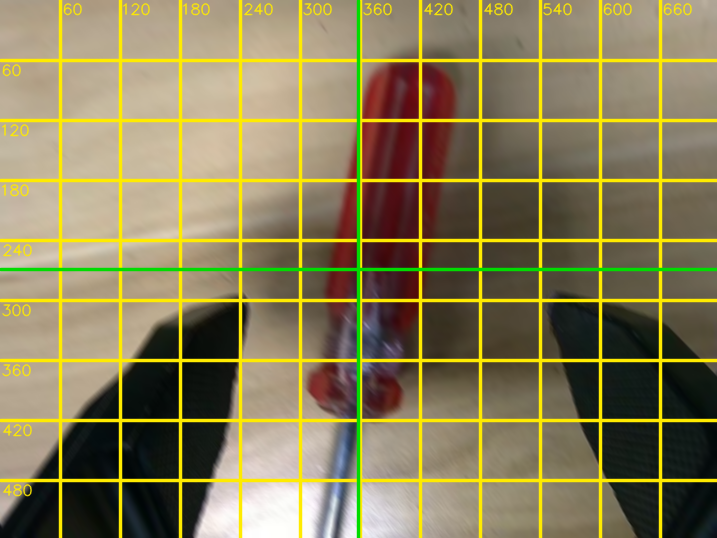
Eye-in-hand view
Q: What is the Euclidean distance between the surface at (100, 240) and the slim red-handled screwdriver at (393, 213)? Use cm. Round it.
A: 9cm
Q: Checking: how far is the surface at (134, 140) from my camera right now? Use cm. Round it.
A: 13cm
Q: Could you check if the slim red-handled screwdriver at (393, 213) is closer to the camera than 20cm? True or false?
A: true
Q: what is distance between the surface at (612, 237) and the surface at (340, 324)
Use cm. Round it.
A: 8cm
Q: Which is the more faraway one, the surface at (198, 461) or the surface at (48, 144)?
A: the surface at (48, 144)
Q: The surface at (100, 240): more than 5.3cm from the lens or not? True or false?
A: true
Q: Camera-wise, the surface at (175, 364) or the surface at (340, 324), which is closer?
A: the surface at (175, 364)
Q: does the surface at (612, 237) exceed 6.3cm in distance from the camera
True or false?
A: true
